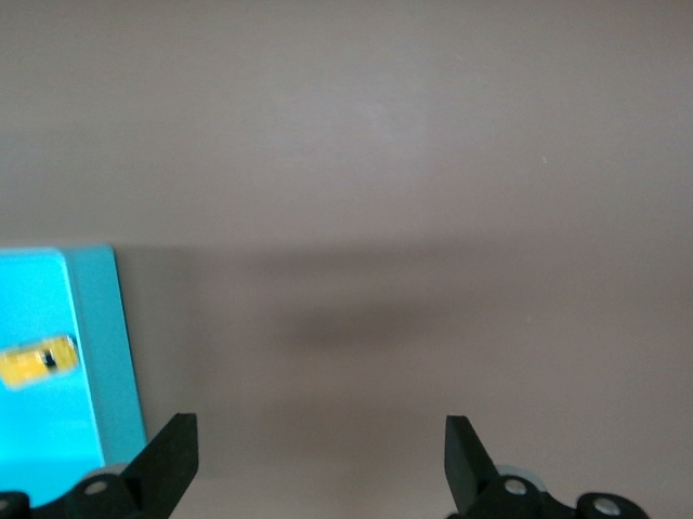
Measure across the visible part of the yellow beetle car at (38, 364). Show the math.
Physical size ≈ 4.8 cm
Edge pixels: (32, 343), (43, 378)
Apparent size = √((43 − 32)² + (378 − 343)²) = 37 px
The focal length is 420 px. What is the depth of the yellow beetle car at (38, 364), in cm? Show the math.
Distance from the camera = focal length × physical size / apparent size = 420 × 4.8 / 37 = 54.5 cm
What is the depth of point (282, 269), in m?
0.526
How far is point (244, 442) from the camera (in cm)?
57.9
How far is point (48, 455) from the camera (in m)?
0.589
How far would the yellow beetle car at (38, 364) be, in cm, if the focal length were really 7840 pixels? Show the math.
Distance from the camera = focal length × physical size / apparent size = 7840 × 4.8 / 37 = 1017.1 cm
